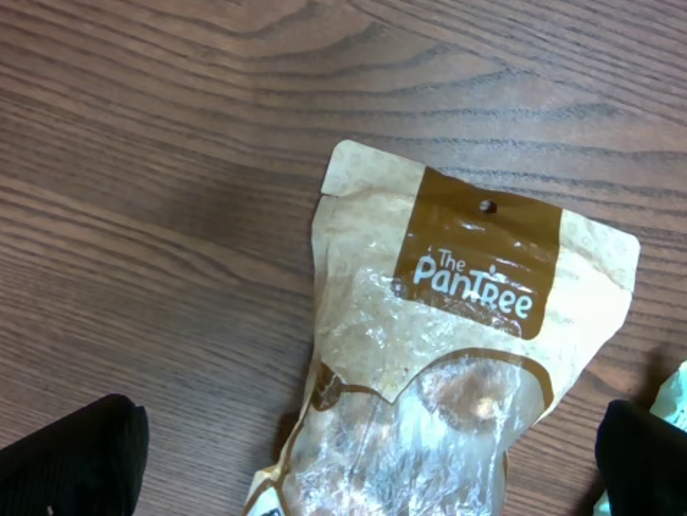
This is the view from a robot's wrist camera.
Depth reading at the packet at 474,280?
A) 20.6 cm
B) 58.7 cm
C) 34.8 cm
D) 99.1 cm
Answer: A
left or right for the packet at 474,280
A) right
B) left
Answer: A
